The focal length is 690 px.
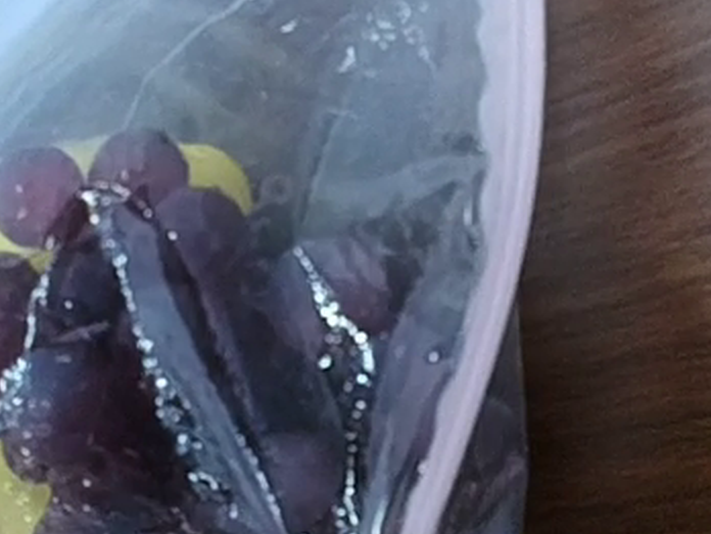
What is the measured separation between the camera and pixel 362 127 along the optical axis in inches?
5.44

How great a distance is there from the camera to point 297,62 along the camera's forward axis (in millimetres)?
151

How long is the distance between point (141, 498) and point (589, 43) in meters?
0.117

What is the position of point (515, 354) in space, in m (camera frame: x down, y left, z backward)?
(0.017, -0.031, -0.129)

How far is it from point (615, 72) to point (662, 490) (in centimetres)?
7.9

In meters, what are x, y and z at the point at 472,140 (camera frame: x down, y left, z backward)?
(-0.024, -0.022, -0.128)

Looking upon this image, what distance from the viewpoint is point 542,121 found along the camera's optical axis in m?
0.130

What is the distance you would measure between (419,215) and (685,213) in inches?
1.92

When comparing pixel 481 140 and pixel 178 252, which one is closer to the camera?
pixel 178 252

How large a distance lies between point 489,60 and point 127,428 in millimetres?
96

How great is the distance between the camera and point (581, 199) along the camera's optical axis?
0.125m

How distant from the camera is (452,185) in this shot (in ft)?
0.415

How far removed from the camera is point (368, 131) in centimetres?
13.7

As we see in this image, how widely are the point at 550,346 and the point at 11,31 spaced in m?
0.299

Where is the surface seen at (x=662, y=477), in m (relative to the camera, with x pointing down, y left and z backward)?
(0.037, -0.054, -0.109)

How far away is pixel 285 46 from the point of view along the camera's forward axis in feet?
0.504

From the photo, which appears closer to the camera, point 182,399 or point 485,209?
point 182,399

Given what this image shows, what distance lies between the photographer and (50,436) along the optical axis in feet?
0.324

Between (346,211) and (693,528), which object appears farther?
(346,211)

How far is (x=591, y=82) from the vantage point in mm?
127
